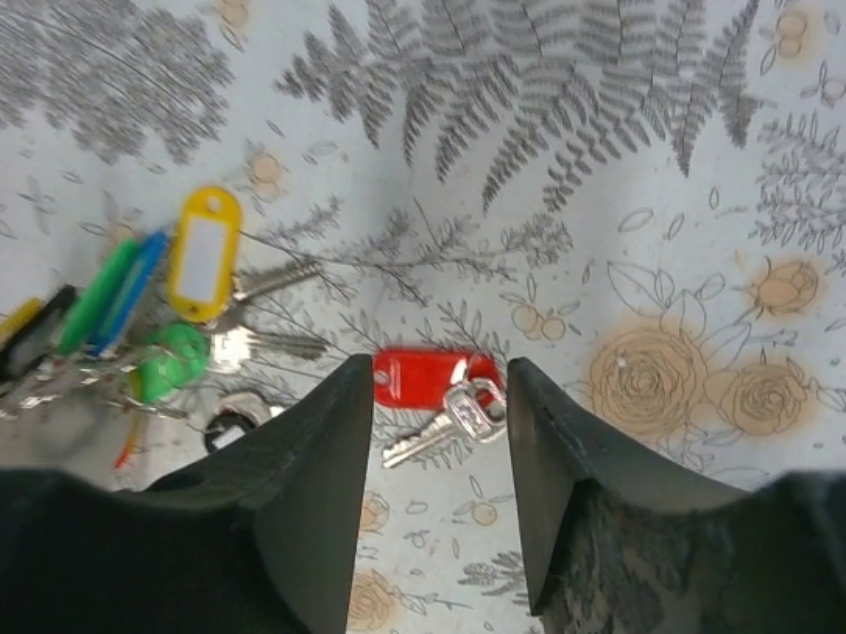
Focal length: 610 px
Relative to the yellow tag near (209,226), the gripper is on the right.
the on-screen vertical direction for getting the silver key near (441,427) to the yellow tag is up
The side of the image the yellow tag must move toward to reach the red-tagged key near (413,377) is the right.
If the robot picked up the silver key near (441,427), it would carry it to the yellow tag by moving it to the left in the frame.
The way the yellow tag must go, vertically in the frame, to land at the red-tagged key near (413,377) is down.
